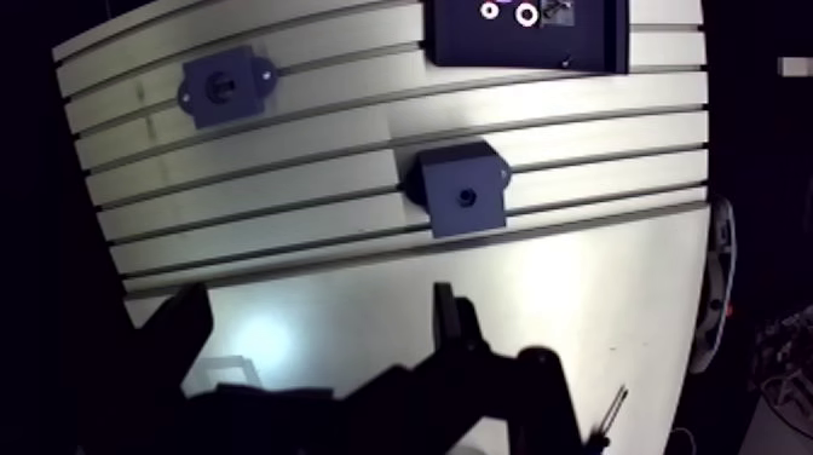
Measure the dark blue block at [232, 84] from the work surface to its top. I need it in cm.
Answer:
2.8
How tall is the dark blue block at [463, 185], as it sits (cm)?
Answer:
6.8
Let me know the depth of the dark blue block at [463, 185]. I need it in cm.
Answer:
43.7
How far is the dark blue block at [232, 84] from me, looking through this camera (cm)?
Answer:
45.5
